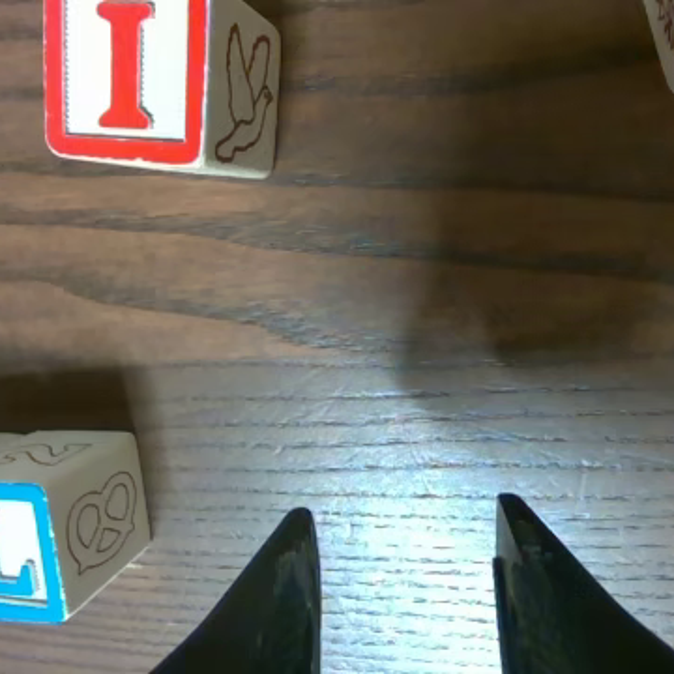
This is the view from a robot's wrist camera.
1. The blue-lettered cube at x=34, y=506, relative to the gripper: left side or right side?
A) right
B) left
B)
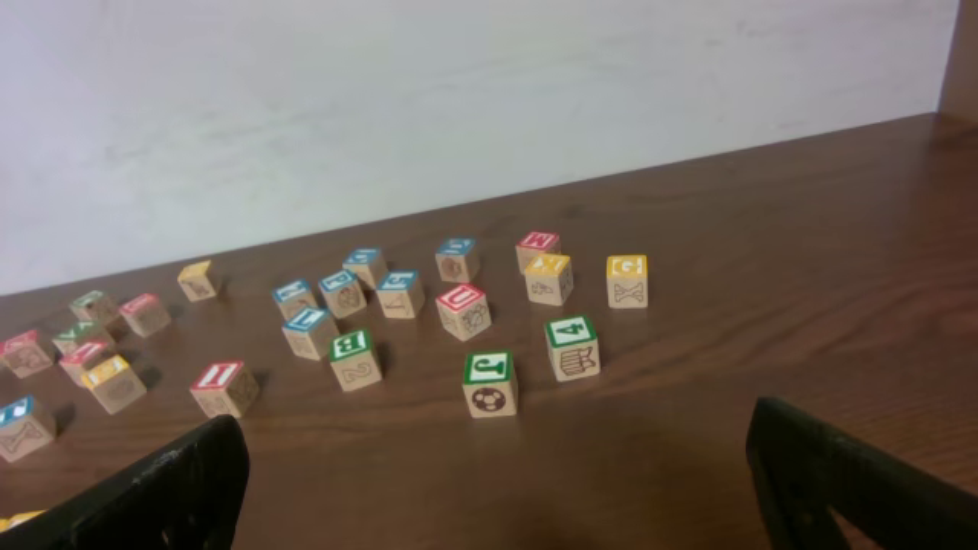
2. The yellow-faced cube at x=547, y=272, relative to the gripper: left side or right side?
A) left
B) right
B)
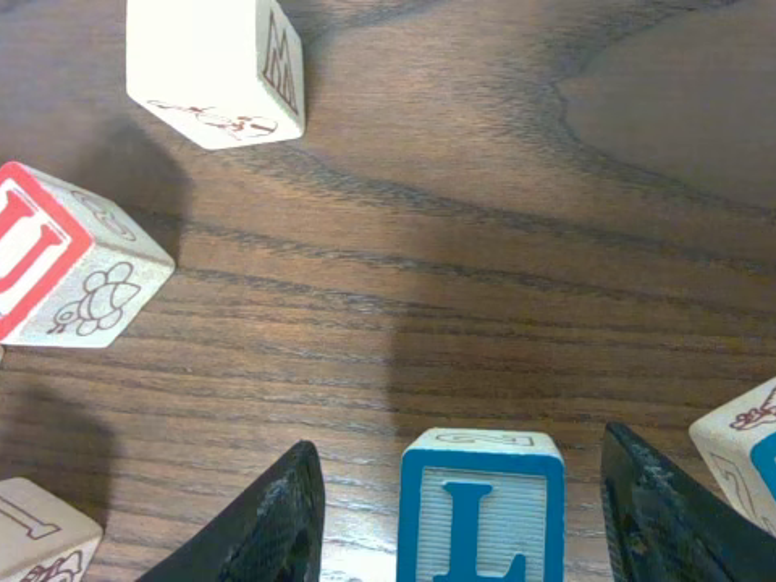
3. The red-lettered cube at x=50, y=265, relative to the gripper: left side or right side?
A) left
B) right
A)
